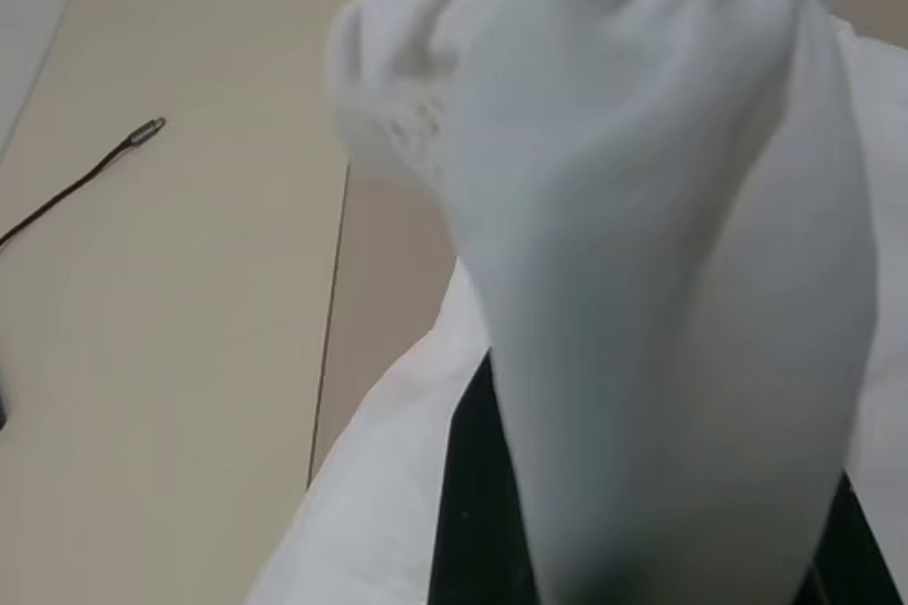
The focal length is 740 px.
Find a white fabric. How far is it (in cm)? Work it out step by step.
Position in the image: (585, 42)
Opposite edges: (454, 231), (860, 154)
Size in pixels = √((860 − 454)² + (231 − 154)²) = 413 px
True size ≈ 3.9 cm
Depth = focal length × true size ÷ size in pixels = 740 × 3.9 ÷ 413 = 7.0 cm
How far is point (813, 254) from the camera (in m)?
0.066
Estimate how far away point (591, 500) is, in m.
0.065
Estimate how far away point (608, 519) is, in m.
0.065
